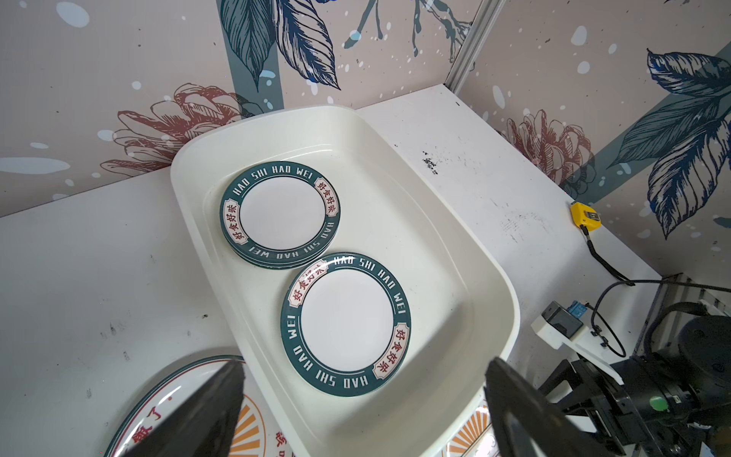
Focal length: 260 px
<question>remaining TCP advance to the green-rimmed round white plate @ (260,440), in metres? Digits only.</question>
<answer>0.090</answer>
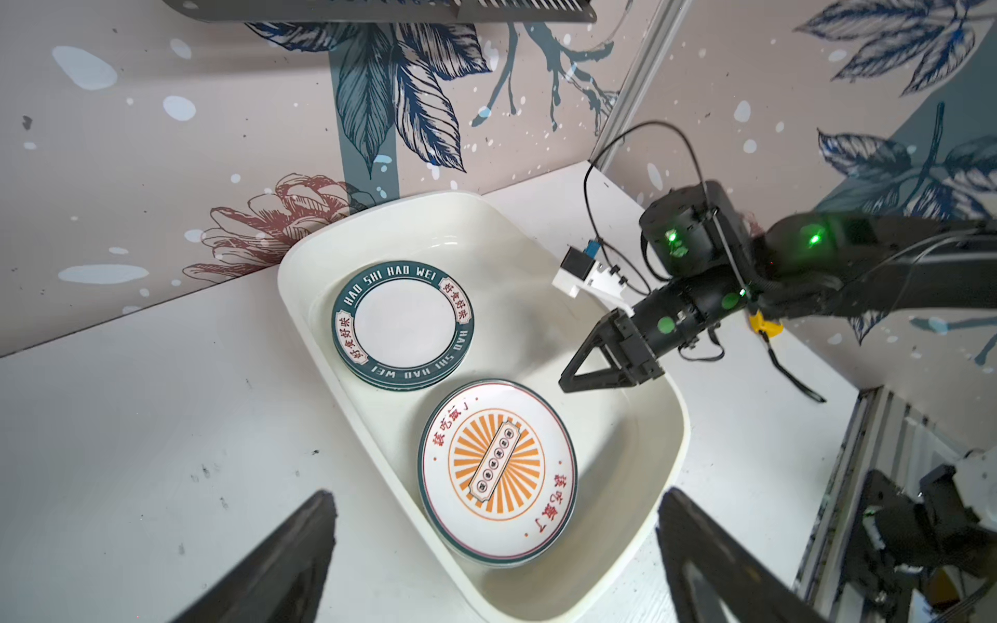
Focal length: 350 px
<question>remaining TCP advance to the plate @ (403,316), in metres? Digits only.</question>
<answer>0.354</answer>
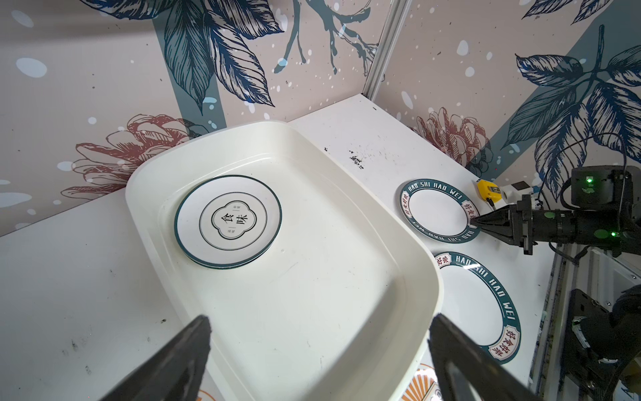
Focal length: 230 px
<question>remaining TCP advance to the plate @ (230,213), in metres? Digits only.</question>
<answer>0.296</answer>
